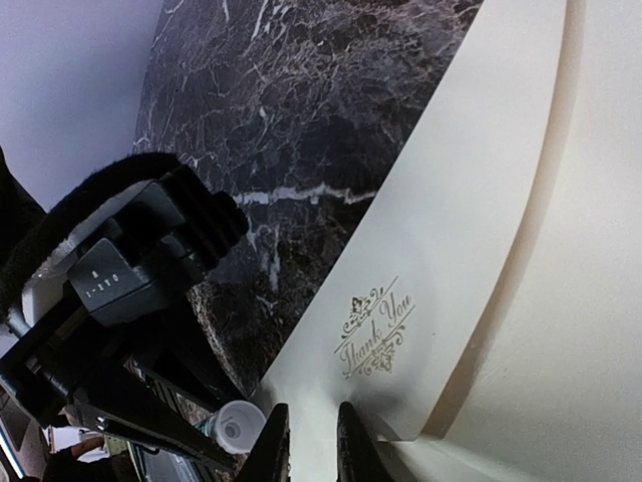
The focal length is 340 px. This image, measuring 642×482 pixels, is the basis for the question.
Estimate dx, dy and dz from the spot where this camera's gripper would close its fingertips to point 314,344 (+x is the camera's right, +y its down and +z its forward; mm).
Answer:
(1, -15, 25)

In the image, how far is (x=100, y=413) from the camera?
0.10 m

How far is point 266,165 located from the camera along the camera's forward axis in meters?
0.15

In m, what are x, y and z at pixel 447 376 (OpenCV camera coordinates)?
(0.034, 0.033, 0.076)

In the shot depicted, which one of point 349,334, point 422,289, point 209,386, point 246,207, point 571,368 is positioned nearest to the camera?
point 571,368

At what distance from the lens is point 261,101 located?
15.3 cm

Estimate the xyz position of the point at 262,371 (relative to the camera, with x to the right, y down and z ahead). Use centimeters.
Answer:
(-2.3, 6.1, 15.3)

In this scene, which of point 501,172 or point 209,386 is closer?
point 501,172

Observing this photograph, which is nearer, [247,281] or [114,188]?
[114,188]

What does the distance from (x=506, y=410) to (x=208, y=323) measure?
7.19 inches

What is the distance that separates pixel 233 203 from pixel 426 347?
6.1 centimetres

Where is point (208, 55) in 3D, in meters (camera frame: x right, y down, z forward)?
(-0.076, -0.137, 0.220)

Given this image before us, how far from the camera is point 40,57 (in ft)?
1.26

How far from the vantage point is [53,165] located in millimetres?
465

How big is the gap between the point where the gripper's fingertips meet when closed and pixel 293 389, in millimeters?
37

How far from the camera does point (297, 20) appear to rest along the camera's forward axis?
0.427 ft

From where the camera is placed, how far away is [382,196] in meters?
0.10

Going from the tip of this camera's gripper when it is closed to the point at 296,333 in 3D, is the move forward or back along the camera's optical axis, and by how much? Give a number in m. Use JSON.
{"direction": "forward", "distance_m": 0.035}

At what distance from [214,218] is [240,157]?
101mm

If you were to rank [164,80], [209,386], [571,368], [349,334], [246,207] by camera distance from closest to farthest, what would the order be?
[571,368] < [349,334] < [209,386] < [246,207] < [164,80]

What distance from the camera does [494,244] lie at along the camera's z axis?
0.226 feet

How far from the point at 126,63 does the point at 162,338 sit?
0.52 meters

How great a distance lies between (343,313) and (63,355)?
0.331ft

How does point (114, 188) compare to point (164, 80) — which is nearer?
point (114, 188)

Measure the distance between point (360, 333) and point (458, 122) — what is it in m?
0.07

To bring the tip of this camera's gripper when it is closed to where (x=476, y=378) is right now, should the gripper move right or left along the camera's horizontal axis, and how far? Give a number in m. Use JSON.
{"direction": "right", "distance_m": 0.039}

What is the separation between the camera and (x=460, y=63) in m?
0.07
